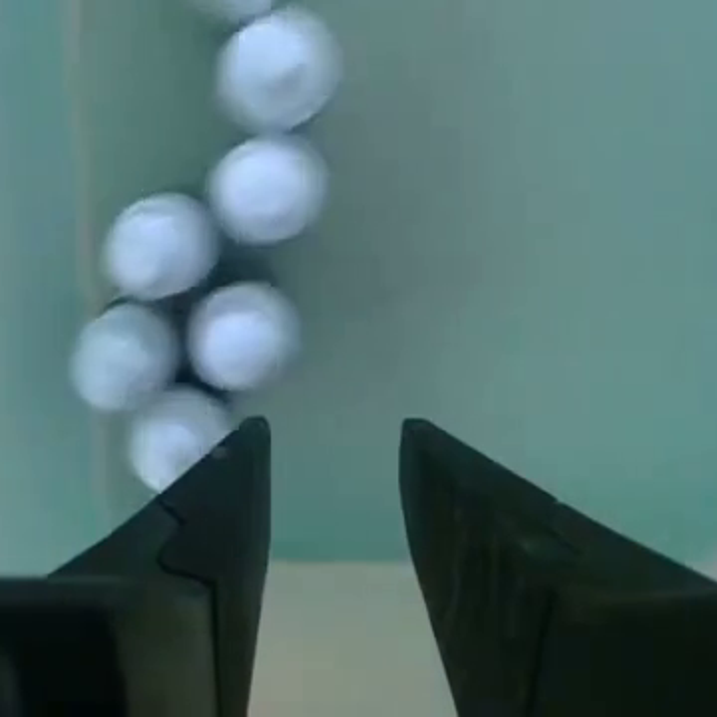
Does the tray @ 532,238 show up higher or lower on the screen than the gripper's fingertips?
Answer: In the camera image, the tray @ 532,238 appears higher than the gripper's fingertips.
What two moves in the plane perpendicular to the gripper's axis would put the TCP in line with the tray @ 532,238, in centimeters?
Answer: You'd move 4.9 cm to the right and 3.0 cm up.
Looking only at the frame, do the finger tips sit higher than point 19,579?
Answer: Yes.
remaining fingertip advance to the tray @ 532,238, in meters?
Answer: Roughly 0.049 m ahead of the tips.
